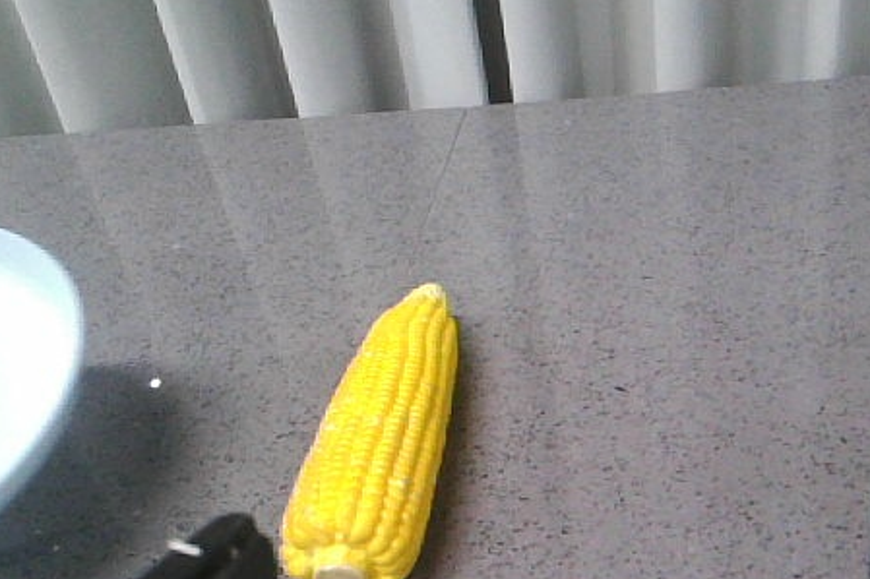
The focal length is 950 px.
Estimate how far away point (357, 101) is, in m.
0.776
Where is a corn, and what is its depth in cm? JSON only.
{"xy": [359, 506], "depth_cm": 32.9}
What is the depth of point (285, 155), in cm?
70.0
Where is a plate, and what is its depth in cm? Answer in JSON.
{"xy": [14, 303], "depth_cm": 42.8}
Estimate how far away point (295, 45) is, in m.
0.740
